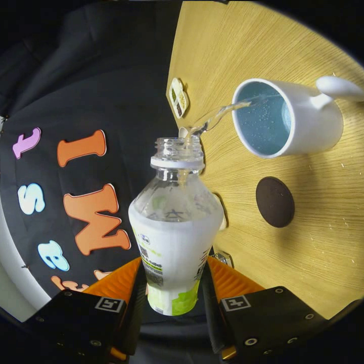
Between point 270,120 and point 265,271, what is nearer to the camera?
point 270,120

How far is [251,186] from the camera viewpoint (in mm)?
313

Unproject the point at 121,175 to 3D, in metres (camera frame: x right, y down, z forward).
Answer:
(-0.277, -0.035, 0.727)

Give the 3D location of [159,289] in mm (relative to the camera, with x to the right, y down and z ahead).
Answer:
(-17, 101, 109)

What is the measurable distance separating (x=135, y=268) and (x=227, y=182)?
0.336m

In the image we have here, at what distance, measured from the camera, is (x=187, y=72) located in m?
0.400

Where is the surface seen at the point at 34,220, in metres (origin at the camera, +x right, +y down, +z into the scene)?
(-0.828, 0.237, 0.631)

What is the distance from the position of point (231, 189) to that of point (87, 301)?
0.381 m

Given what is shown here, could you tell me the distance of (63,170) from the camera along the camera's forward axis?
686 millimetres

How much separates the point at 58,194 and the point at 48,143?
0.352 metres

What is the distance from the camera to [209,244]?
0.097 meters

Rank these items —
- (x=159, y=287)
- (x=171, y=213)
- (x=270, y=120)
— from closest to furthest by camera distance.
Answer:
(x=171, y=213)
(x=159, y=287)
(x=270, y=120)

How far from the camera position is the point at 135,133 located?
75.8 cm

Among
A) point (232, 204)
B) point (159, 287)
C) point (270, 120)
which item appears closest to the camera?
point (159, 287)

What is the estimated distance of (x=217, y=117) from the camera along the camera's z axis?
14.03 inches

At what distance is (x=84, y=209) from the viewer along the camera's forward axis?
0.679 metres

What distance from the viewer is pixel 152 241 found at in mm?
86

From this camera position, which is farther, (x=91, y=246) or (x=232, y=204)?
(x=91, y=246)

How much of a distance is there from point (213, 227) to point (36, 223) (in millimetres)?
1016

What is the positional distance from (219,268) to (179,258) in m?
0.050

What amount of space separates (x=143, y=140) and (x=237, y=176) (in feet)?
1.814

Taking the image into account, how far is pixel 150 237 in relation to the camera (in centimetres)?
8.4

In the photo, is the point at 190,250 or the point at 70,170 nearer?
the point at 190,250
